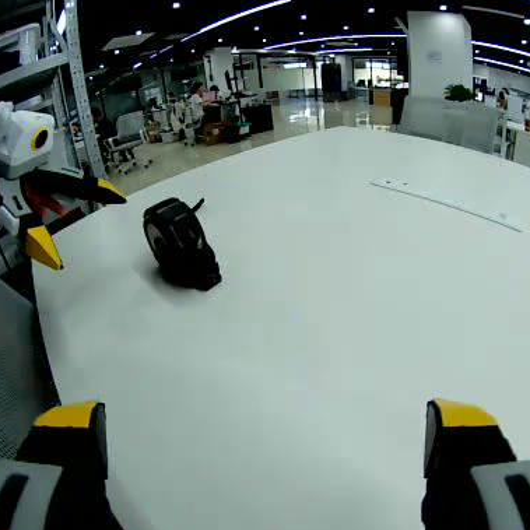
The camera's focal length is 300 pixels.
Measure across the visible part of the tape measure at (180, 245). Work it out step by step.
Physical size ≈ 10.1 cm
Endpoints: (169, 197), (190, 286)
Size in pixels = √((190 − 169)² + (286 − 197)²) = 91 px
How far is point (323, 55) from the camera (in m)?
5.126
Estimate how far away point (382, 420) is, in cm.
17.4
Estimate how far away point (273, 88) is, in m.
5.454
